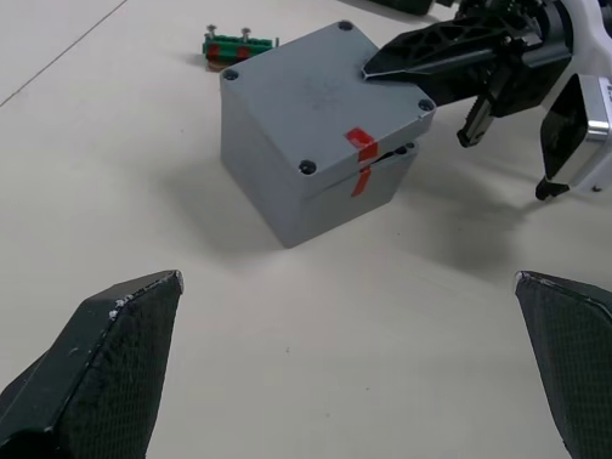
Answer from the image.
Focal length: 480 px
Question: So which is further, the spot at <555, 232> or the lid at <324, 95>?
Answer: The spot at <555, 232> is more distant.

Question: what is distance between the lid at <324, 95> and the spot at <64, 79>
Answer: Best guess: 173mm.

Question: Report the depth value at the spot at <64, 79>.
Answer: 296mm from the camera.

